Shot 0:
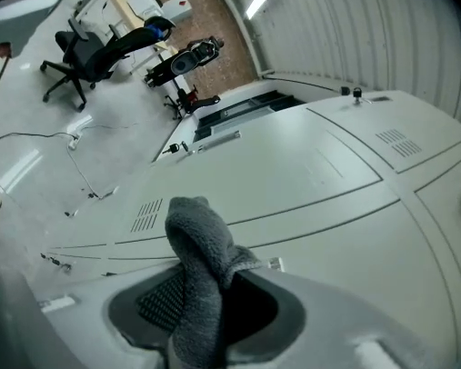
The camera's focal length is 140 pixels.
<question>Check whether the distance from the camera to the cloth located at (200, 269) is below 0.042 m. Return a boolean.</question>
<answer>False</answer>
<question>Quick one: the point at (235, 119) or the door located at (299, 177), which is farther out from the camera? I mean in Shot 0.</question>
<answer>The point at (235, 119)</answer>
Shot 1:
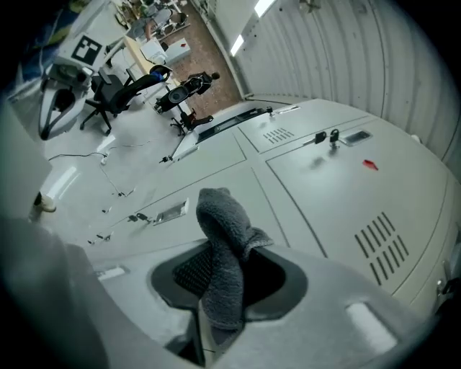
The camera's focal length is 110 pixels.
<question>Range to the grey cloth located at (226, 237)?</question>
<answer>0.09 m</answer>
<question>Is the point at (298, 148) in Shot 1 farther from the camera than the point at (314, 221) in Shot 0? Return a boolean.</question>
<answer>True</answer>
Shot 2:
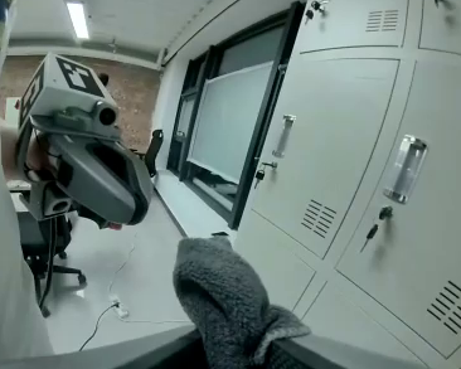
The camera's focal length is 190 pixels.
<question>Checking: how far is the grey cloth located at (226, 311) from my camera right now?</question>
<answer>0.08 m</answer>
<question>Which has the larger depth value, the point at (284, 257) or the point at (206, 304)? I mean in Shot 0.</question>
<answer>The point at (284, 257)</answer>
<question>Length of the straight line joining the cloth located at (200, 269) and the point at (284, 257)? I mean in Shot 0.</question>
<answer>0.07 m</answer>
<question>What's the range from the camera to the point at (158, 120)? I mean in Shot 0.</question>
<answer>2.24 m</answer>
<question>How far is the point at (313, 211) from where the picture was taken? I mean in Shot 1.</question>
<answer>0.11 m</answer>
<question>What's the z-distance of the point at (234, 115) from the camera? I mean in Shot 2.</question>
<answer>2.23 m</answer>
